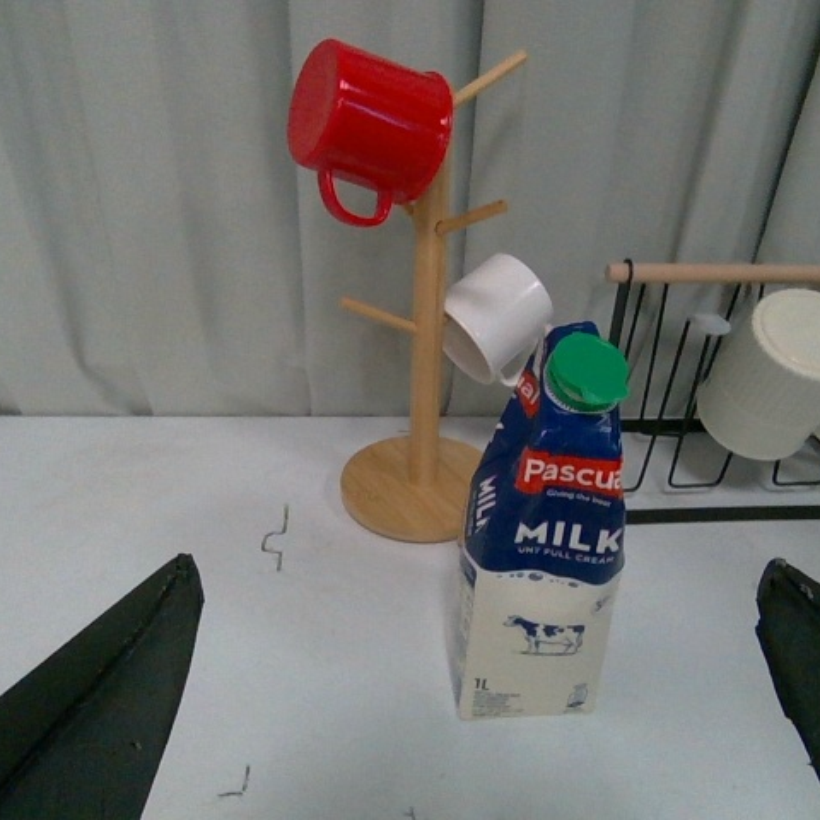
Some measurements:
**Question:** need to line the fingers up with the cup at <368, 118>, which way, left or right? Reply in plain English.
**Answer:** The cup at <368, 118> lies to the gripper's left.

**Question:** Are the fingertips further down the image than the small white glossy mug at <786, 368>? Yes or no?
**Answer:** Yes.

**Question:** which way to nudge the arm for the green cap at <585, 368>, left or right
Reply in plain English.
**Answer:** With respect to the fingers, the green cap at <585, 368> is located on the right.

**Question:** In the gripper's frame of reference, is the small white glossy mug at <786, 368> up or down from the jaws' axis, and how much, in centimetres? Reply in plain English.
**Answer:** For the arm to point straight at the small white glossy mug at <786, 368>, its up/down shift in the gripper frame is 10.9 cm down.

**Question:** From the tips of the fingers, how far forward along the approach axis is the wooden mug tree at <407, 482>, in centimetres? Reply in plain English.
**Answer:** Ignoring sideways offset, the wooden mug tree at <407, 482> is ahead of the fingertips along the approach axis by 35.5 cm.

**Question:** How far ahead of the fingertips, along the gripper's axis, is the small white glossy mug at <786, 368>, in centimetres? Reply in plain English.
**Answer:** In the pointing direction, the distance still to close between the jaws and the small white glossy mug at <786, 368> is 29.5 cm.

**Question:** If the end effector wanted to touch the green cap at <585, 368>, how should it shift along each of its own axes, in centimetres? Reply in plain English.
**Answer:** The hand-frame displacement from the fingertips to the green cap at <585, 368> is 6.1 cm to the right, 4.5 cm down and 16.2 cm forward.

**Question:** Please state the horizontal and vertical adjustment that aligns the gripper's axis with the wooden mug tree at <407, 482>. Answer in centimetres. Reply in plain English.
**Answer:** Aligning the claw with the wooden mug tree at <407, 482> in the end effector's frame takes 0.6 cm to the left and 23.5 cm down.

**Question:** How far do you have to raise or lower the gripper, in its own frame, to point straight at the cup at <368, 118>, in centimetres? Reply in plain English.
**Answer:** The up/down offset of the cup at <368, 118> from the tool axis, in the end effector's frame, is 2.9 cm up.

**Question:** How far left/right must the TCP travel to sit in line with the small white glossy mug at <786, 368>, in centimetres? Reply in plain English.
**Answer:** Seen from the wrist camera, the small white glossy mug at <786, 368> is offset from the fingertips by 22.4 cm to the right.

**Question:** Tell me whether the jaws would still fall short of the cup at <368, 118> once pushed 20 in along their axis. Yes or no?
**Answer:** No

